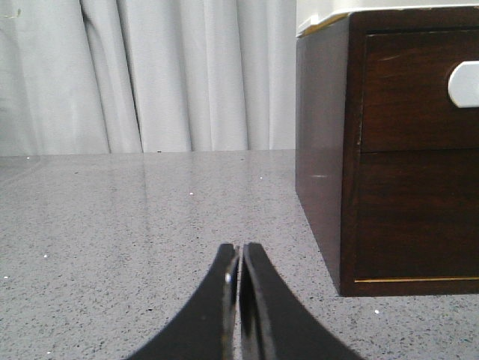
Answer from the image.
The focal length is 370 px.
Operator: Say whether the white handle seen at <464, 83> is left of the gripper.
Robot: No.
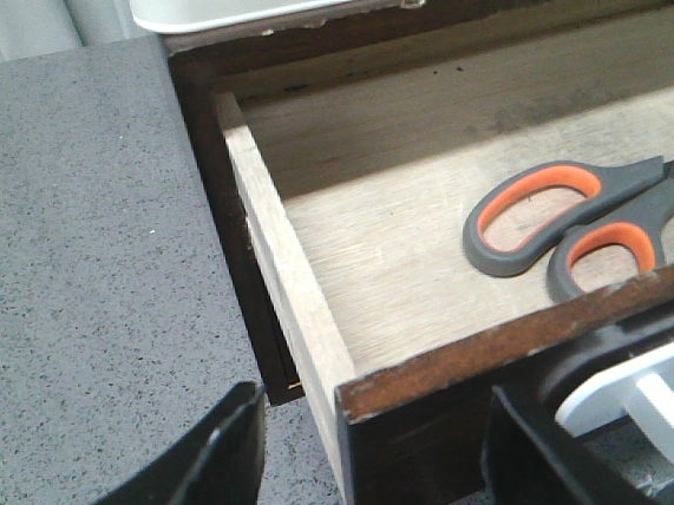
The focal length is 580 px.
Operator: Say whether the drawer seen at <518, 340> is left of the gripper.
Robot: No.
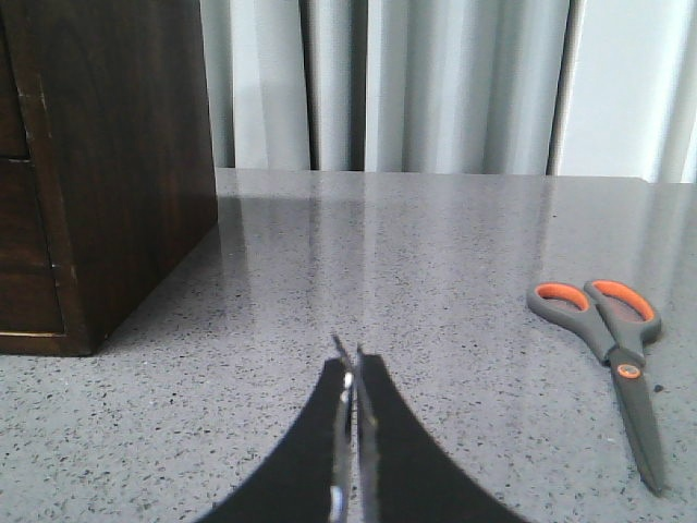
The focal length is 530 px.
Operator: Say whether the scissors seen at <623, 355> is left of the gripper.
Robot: No.
